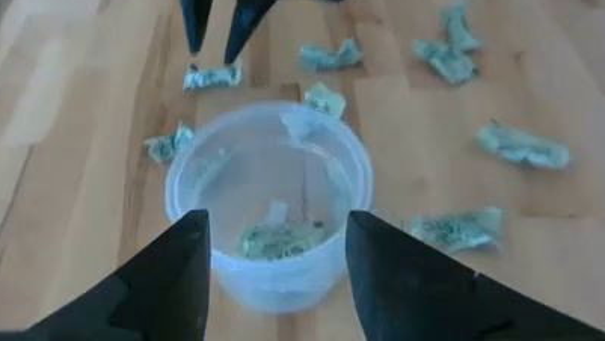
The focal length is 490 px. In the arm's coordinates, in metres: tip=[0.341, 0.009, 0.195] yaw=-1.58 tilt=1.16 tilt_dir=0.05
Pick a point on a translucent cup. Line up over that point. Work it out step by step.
Translucent cup: at (279, 148)
Where the gripper would land: below the picture
Gap right in the picture ≈ 0.000 m
Gap up in the picture ≈ 0.150 m
Picture right, in the arm's axes = (cos(yaw), sin(yaw)) = (cos(-1.58), sin(-1.58)) = (-0.009, -1.000)
Picture up, in the arm's axes = (-sin(yaw), cos(yaw)) = (1.000, -0.009)
Move = gap right · picture right + gap up · picture up = 0.000 · (-0.009, -1.000) + 0.150 · (1.000, -0.009) = (0.150, -0.001) m
Target = tip + move = (0.341, 0.009) + (0.150, -0.001) = (0.491, 0.008) m
Length of the move = √(0.150² + (-0.001)²) = 0.150 m
Lined up before moving (within 0.02 m)? 0.150 ≥ 0.02, so no
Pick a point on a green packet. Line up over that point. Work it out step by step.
Green packet: at (507, 142)
Where the gripper would land: below the picture
Gap right in the picture ≈ 0.155 m
Gap up in the picture ≈ 0.177 m
Picture right, in the arm's axes = (cos(yaw), sin(yaw)) = (cos(-1.58), sin(-1.58)) = (-0.009, -1.000)
Picture up, in the arm's axes = (-sin(yaw), cos(yaw)) = (1.000, -0.009)
Move = gap right · picture right + gap up · picture up = 0.155 · (-0.009, -1.000) + 0.177 · (1.000, -0.009) = (0.176, -0.157) m
Target = tip + move = (0.341, 0.009) + (0.176, -0.157) = (0.517, -0.148) m
Length of the move = √(0.176² + (-0.157)²) = 0.236 m
Lined up before moving (within 0.02 m)? 0.236 ≥ 0.02, so no
